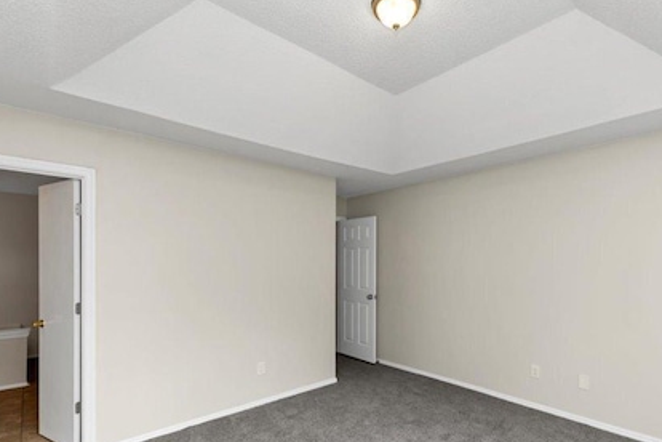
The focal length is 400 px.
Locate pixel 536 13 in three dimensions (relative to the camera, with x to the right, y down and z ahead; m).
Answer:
(1.23, -1.22, 2.37)

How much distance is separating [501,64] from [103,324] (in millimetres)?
3416

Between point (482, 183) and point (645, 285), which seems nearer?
point (645, 285)

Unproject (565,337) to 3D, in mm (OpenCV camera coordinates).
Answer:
(2110, 1045, 3308)

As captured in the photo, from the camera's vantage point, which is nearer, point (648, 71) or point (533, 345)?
point (648, 71)

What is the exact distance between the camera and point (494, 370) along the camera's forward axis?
3866 mm

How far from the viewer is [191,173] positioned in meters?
3.58

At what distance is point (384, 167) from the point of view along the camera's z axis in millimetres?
4183

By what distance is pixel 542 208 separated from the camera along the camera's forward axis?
3.56m

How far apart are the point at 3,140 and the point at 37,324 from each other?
4.58 ft

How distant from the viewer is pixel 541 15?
2.38m

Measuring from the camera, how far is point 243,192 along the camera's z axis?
389 centimetres

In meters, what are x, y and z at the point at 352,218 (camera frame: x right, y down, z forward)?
(0.34, -0.01, 5.79)

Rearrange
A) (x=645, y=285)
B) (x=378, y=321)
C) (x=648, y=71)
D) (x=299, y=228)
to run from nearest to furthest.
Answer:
(x=648, y=71)
(x=645, y=285)
(x=299, y=228)
(x=378, y=321)

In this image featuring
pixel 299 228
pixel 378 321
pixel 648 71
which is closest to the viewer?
pixel 648 71

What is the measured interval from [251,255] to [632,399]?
348 cm

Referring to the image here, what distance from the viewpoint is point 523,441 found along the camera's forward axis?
284 centimetres

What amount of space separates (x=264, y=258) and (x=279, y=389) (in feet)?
4.41

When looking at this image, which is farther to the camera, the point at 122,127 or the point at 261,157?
the point at 261,157

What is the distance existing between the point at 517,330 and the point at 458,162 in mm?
1749

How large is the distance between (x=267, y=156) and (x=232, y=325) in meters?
1.59

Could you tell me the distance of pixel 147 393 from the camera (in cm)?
322

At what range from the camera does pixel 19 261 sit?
6.00 metres
